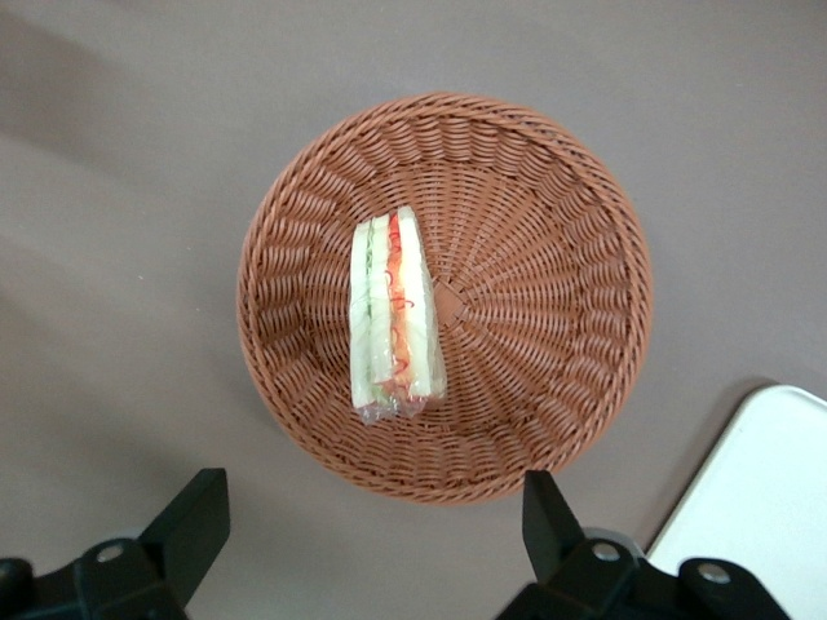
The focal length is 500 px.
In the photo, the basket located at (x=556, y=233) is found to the right of the gripper.
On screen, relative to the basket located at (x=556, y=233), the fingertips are lower.
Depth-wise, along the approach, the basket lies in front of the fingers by 23.6 cm.
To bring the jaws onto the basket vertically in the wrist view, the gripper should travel 7.8 cm up.
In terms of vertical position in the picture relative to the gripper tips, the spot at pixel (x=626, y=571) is further down.
